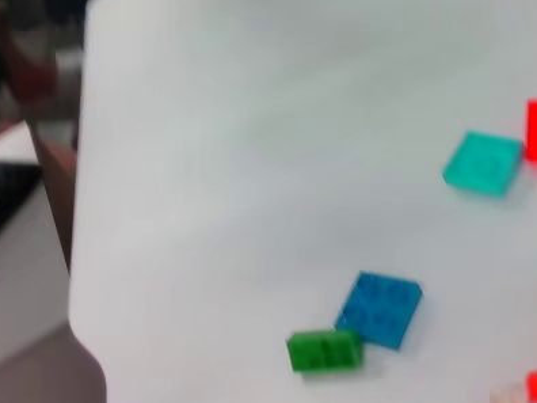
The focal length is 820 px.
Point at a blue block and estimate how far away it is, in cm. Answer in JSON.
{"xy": [380, 305], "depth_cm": 37.5}
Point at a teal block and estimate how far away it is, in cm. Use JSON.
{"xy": [486, 160], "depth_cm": 41.3}
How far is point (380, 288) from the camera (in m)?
0.38
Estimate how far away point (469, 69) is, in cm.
48.4
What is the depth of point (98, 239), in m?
0.50
